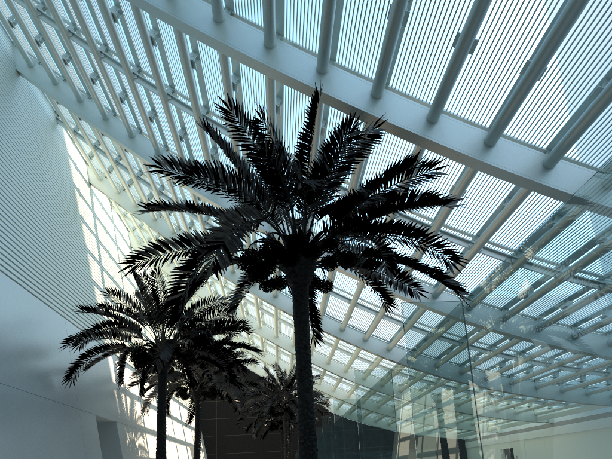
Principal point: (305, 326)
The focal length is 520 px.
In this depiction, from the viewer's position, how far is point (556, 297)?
9.37 feet

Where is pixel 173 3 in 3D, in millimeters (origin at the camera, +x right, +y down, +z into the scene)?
(-2167, -5289, 8528)

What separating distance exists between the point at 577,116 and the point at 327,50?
12.3 ft

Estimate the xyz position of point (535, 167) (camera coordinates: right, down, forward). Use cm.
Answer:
(353, -245, 800)

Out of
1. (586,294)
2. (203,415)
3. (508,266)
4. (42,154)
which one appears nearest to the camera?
(586,294)

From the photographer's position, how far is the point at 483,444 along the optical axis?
3.93 metres

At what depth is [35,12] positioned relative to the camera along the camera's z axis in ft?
39.7

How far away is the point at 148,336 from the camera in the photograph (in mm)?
25556

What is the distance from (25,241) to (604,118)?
2856 cm

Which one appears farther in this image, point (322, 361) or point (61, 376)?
point (322, 361)

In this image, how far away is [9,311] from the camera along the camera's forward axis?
10789 millimetres

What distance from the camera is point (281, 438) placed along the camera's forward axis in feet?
111

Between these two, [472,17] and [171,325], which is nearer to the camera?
[472,17]

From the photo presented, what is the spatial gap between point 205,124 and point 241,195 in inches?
50.3

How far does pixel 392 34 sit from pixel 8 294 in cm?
898

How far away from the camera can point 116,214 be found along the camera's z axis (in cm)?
2506

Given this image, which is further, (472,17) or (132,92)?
(132,92)

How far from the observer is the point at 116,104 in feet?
44.1

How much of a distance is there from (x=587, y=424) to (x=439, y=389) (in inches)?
59.7

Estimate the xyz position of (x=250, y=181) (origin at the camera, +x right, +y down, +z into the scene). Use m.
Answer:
(-0.84, -2.17, 7.83)

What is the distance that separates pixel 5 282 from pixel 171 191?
22.3ft

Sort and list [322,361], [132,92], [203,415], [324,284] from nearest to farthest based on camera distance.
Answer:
1. [324,284]
2. [132,92]
3. [322,361]
4. [203,415]

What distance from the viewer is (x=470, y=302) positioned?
411 cm
